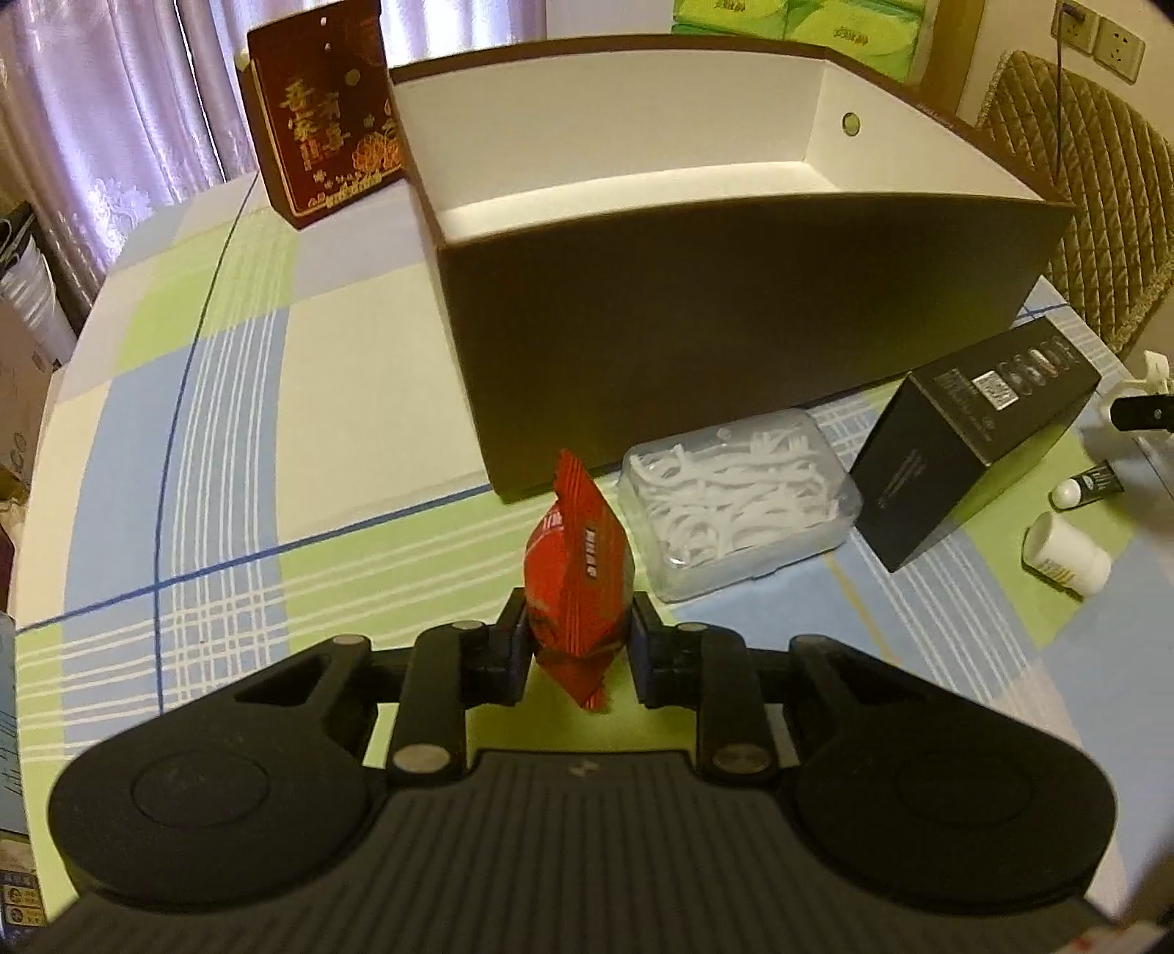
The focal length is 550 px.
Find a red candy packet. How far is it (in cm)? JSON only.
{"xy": [575, 579], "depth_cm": 11.5}
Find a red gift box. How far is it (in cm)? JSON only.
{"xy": [323, 111], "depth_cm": 28.6}
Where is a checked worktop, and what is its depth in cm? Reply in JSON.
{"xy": [220, 456], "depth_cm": 23.3}
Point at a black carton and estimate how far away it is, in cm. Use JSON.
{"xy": [969, 439], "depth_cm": 14.3}
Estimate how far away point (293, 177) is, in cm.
31.2
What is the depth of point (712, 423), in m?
0.227
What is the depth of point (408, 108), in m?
0.275
